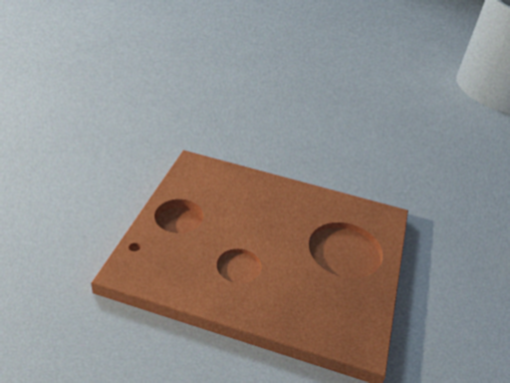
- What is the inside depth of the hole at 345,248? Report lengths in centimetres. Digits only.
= 0.5
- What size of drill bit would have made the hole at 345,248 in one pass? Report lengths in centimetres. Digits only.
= 4.2
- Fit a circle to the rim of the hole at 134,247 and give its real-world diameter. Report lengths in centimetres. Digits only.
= 0.6
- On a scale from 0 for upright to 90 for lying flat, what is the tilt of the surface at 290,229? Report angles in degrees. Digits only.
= 90
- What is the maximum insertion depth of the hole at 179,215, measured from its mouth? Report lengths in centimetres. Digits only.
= 0.7
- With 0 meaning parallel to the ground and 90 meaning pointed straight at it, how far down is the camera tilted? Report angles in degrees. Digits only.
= 42
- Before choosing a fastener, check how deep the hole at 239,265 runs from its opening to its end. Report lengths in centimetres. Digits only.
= 0.3
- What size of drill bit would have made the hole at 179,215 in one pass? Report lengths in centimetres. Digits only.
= 2.8
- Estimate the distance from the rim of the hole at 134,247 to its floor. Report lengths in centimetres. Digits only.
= 0.3
